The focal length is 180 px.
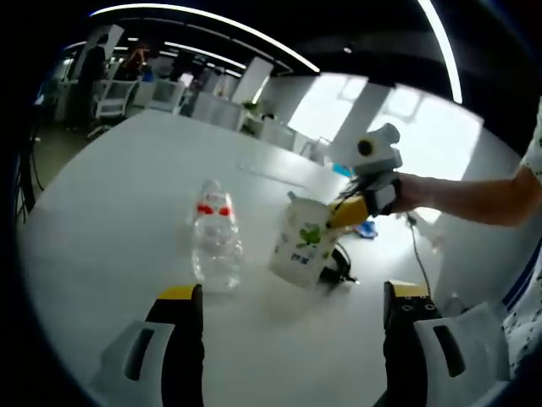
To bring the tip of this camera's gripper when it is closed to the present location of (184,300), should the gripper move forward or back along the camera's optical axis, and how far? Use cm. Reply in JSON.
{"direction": "back", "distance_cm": 4.9}

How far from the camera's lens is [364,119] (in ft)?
8.95

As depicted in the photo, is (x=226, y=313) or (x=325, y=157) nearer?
(x=226, y=313)

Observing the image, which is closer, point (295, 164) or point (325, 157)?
point (295, 164)

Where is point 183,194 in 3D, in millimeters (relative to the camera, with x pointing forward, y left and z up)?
(271, 180, 25)

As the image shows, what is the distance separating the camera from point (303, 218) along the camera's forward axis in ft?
0.62

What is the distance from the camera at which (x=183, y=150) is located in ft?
1.36

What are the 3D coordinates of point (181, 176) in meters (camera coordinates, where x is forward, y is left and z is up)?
(0.312, 0.214, 0.065)

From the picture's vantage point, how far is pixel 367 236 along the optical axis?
536 mm

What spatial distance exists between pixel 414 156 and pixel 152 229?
2.82 m

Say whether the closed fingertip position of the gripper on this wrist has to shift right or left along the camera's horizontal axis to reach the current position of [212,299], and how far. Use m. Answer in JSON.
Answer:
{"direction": "left", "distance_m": 0.076}

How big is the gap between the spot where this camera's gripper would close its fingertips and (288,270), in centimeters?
6.8

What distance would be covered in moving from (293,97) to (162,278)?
5.29m

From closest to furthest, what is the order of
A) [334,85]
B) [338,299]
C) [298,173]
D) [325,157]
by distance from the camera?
[338,299], [298,173], [325,157], [334,85]

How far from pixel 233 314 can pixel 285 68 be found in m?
6.30

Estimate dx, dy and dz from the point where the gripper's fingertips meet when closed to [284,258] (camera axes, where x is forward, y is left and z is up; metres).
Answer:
(0.068, 0.002, -0.003)

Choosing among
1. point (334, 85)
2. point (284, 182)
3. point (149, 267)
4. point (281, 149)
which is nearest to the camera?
point (149, 267)

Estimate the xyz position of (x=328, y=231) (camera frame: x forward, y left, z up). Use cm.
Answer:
(18.2, -4.1, -2.2)

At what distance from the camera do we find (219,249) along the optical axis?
6.31 inches

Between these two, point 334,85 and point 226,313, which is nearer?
point 226,313

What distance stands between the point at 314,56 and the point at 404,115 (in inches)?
114.94

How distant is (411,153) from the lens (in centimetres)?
207.1

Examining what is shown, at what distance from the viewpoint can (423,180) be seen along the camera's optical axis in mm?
241

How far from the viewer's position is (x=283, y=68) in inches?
179.39

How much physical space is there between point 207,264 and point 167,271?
0.171 feet

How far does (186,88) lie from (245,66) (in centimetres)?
344.2

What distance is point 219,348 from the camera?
0.382 feet
